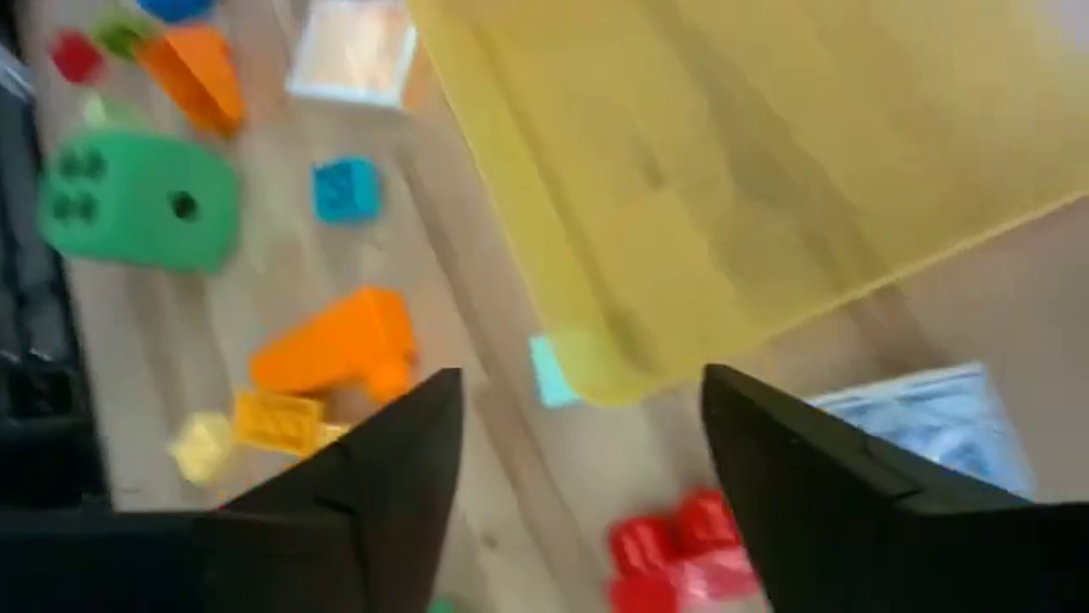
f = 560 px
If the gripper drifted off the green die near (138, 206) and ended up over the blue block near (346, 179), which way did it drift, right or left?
right
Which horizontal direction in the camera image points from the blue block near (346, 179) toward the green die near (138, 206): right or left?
left
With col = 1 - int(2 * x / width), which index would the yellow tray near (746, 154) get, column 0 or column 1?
column 0
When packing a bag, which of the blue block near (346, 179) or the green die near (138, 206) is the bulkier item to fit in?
the green die
